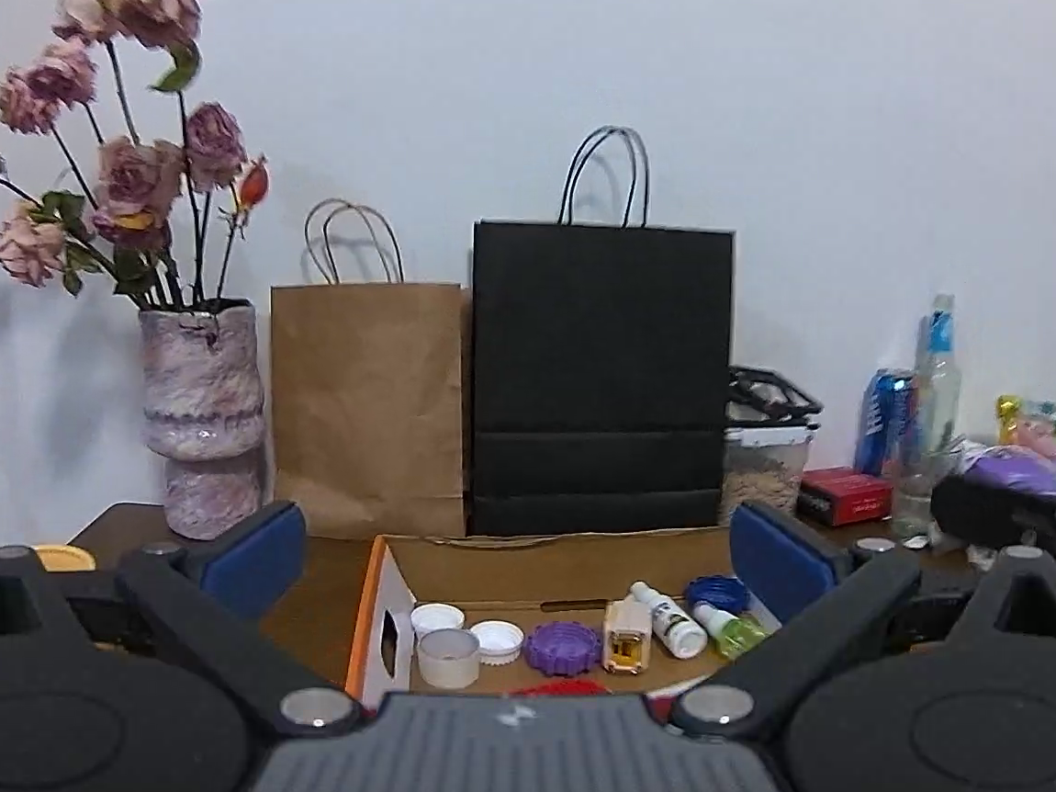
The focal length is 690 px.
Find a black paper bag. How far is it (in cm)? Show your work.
Position in the image: (601, 377)
Edges: (473, 329), (730, 335)
Span in the image = √((730 − 473)² + (335 − 329)²) = 257 px
Actual span ≈ 25.0 cm
Distance = focal length × actual span / span in the image = 690 × 25.0 / 257 = 67.1 cm
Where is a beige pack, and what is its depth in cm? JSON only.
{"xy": [625, 639], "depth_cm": 45.1}
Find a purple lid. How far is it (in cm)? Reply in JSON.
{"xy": [565, 647], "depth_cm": 46.0}
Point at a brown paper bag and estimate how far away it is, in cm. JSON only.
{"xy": [368, 410], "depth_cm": 67.6}
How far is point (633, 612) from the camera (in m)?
0.471
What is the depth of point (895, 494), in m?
0.689
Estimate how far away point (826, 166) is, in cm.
75.4
